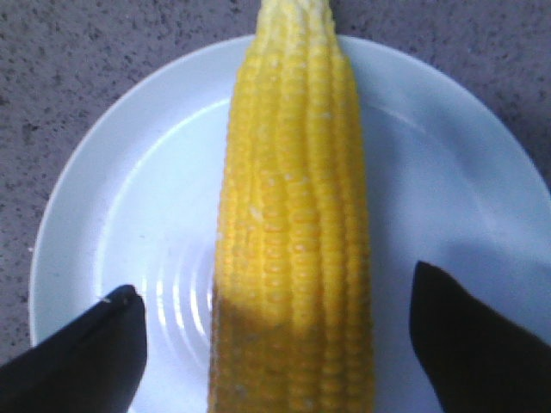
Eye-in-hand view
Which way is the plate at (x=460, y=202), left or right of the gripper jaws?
Right, judging by the image.
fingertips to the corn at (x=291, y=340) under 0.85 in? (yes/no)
Yes.
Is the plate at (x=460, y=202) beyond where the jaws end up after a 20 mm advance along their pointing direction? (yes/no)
Yes.
